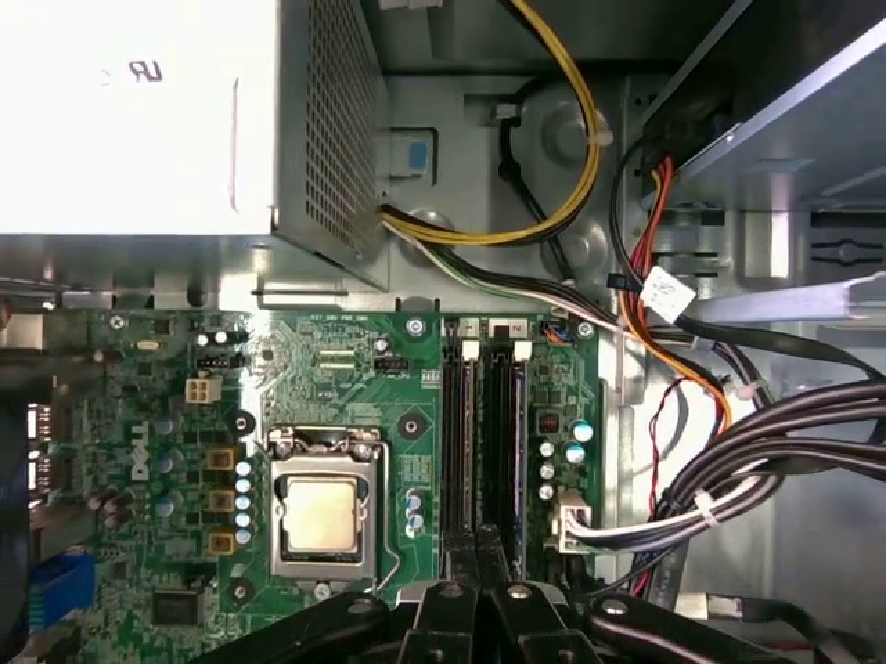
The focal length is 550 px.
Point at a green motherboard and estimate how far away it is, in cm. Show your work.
Pixel: (223, 428)
Opposite edges: (66, 488), (599, 476)
Size in the image = √((599 − 66)² + (488 − 476)²) = 533 px
Actual size ≈ 23.5 cm
Distance from the camera = focal length × actual size ÷ size in the image = 550 × 23.5 ÷ 533 = 24.2 cm
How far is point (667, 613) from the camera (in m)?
0.101
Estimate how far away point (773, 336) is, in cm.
15.9
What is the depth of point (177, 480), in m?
0.241
